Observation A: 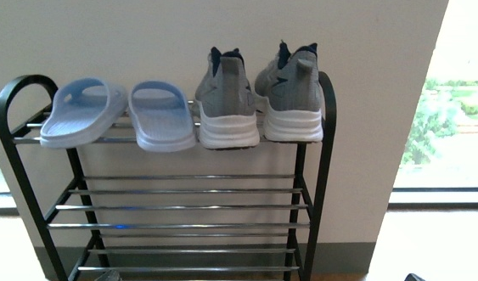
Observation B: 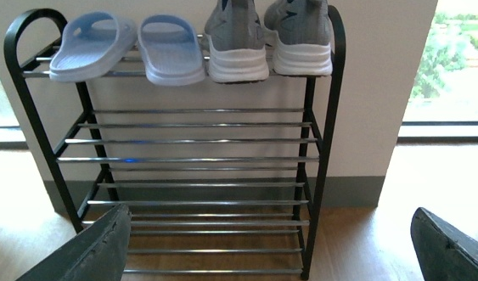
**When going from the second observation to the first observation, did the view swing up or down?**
Up

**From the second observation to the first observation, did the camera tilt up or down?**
Up

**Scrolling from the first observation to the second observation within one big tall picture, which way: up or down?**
Down

